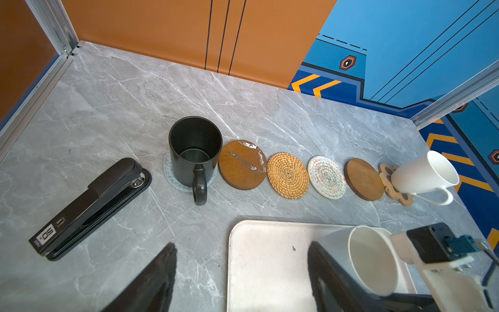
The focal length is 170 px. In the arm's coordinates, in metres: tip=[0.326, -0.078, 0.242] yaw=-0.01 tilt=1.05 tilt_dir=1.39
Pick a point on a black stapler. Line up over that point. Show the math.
Black stapler: at (123, 181)
Going straight down, the gripper lands at: (201, 266)
Offset right in the picture ~ -0.129 m
Offset up in the picture ~ 0.101 m
Picture right, in the arm's axes = (cos(yaw), sin(yaw)) = (cos(-0.01), sin(-0.01)) = (1.000, -0.010)
Picture up, in the arm's axes = (-sin(yaw), cos(yaw)) = (0.010, 1.000)
Move = offset right * picture right + offset up * picture up = -0.129 * (1.000, -0.010) + 0.101 * (0.010, 1.000) = (-0.128, 0.102) m
Goal = tip + move = (0.326, -0.078) + (-0.128, 0.102) = (0.198, 0.024) m
Length of the move = sqrt((-0.128)**2 + 0.102**2) = 0.164 m
Lined up already (within 0.02 m)? 0.164 >= 0.02, so no
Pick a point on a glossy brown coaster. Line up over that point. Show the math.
Glossy brown coaster: at (241, 158)
Going straight down, the gripper lands at: (201, 266)
Offset right in the picture ~ 0.063 m
Offset up in the picture ~ 0.187 m
Picture right, in the arm's axes = (cos(yaw), sin(yaw)) = (cos(-0.01), sin(-0.01)) = (1.000, -0.010)
Picture up, in the arm's axes = (-sin(yaw), cos(yaw)) = (0.010, 1.000)
Move = offset right * picture right + offset up * picture up = 0.063 * (1.000, -0.010) + 0.187 * (0.010, 1.000) = (0.065, 0.186) m
Goal = tip + move = (0.326, -0.078) + (0.065, 0.186) = (0.391, 0.108) m
Length of the move = sqrt(0.065**2 + 0.186**2) = 0.197 m
Lined up already (within 0.02 m)? 0.197 >= 0.02, so no
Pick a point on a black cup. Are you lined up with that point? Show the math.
Black cup: at (195, 138)
Going straight down, the gripper lands at: (201, 266)
Offset right in the picture ~ -0.039 m
Offset up in the picture ~ 0.194 m
Picture right, in the arm's axes = (cos(yaw), sin(yaw)) = (cos(-0.01), sin(-0.01)) = (1.000, -0.010)
Picture up, in the arm's axes = (-sin(yaw), cos(yaw)) = (0.010, 1.000)
Move = offset right * picture right + offset up * picture up = -0.039 * (1.000, -0.010) + 0.194 * (0.010, 1.000) = (-0.037, 0.194) m
Goal = tip + move = (0.326, -0.078) + (-0.037, 0.194) = (0.289, 0.116) m
Length of the move = sqrt((-0.037)**2 + 0.194**2) = 0.197 m
Lined up (within 0.02 m)? 0.197 >= 0.02, so no
